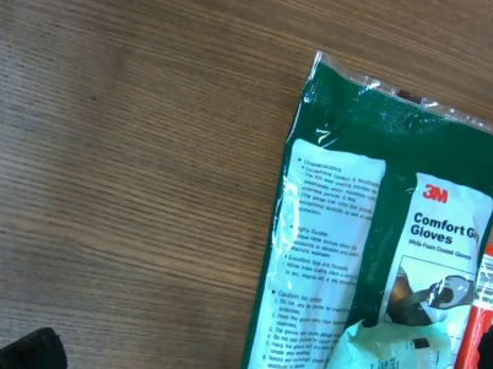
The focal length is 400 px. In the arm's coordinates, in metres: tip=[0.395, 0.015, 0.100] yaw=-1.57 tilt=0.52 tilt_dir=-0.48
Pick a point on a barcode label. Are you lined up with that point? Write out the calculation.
Barcode label: at (491, 267)
Going straight down, the gripper lands at: (216, 275)
Offset right in the picture ~ 0.163 m
Offset up in the picture ~ 0.001 m
Picture right, in the arm's axes = (cos(yaw), sin(yaw)) = (cos(-1.57), sin(-1.57)) = (0.001, -1.000)
Picture up, in the arm's axes = (-sin(yaw), cos(yaw)) = (1.000, 0.001)
Move = offset right * picture right + offset up * picture up = 0.163 * (0.001, -1.000) + 0.001 * (1.000, 0.001) = (0.001, -0.163) m
Target = tip + move = (0.395, 0.015) + (0.001, -0.163) = (0.396, -0.148) m
Distance to move = sqrt(0.001**2 + (-0.163)**2) = 0.163 m
Lined up (within 0.02 m)? 0.163 >= 0.02, so no
